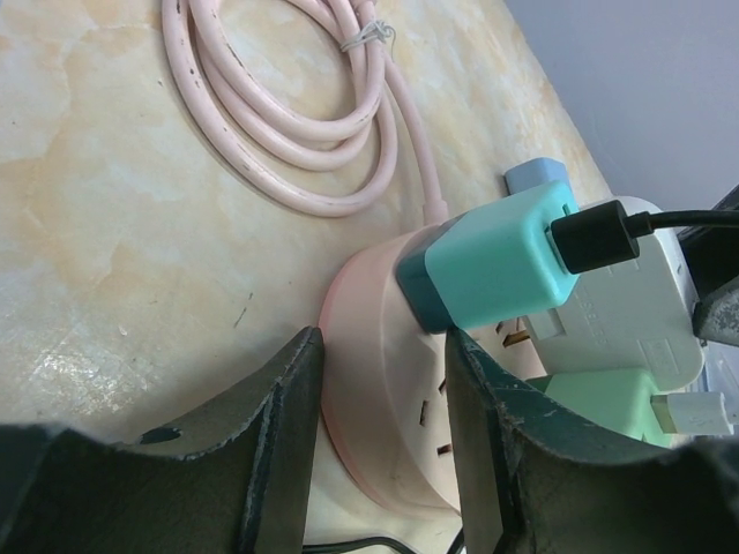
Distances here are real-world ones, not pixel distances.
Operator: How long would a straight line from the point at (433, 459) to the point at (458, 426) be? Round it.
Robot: About 3 cm
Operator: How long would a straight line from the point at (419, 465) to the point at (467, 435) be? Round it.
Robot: About 4 cm
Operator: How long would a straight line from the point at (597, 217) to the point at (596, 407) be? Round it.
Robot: About 7 cm
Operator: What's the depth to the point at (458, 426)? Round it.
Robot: About 12 cm
